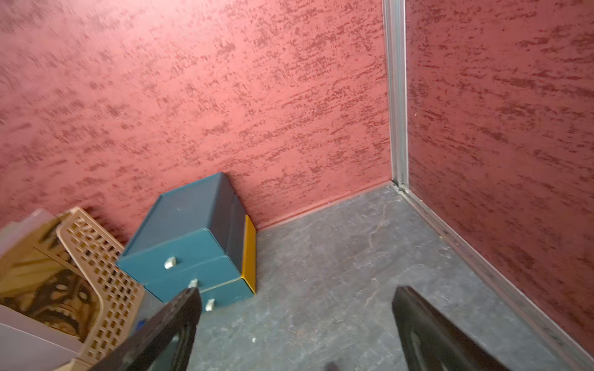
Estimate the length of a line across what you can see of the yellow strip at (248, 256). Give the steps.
Physical span ≈ 19.0 cm
Edges: (248, 286), (249, 217)
Apparent span = √((249 − 248)² + (286 − 217)²) = 69 px
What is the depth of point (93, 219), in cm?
55.0
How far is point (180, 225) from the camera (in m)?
0.41
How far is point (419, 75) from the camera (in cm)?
46.5
